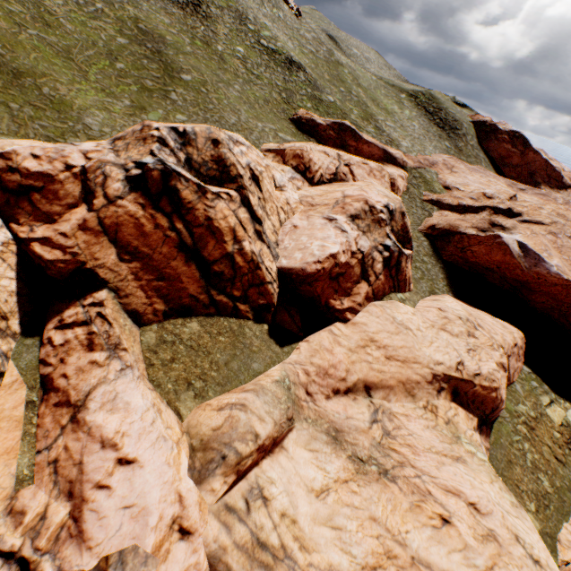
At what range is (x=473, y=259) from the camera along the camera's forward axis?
32418mm

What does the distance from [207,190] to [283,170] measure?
13.3 m

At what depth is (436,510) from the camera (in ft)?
42.2

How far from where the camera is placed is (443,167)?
158ft

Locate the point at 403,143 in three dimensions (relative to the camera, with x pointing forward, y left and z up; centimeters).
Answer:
(4708, -1938, 2319)

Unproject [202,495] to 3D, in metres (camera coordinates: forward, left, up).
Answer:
(11.74, 3.42, -8.60)

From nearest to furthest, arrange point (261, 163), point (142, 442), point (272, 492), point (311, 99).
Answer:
1. point (142, 442)
2. point (272, 492)
3. point (261, 163)
4. point (311, 99)

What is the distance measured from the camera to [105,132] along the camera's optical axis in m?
22.4

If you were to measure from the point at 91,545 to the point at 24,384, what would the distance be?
7.39m

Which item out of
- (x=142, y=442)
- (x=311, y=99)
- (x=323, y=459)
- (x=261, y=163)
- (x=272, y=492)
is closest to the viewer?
(x=142, y=442)

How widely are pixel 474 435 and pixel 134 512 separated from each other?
1922 cm

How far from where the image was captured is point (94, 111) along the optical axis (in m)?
23.0

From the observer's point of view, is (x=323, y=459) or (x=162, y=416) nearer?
(x=162, y=416)

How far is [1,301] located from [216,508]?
12994 mm

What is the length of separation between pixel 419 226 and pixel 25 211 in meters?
37.1

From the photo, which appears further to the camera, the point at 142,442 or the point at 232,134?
the point at 232,134

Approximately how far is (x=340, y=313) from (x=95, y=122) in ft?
78.8

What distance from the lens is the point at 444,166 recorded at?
48242mm

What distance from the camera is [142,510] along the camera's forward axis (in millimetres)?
10646

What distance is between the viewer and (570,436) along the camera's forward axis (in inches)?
997

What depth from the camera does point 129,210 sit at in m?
15.2

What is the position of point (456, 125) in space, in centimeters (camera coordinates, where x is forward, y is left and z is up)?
(5881, -3502, 3281)
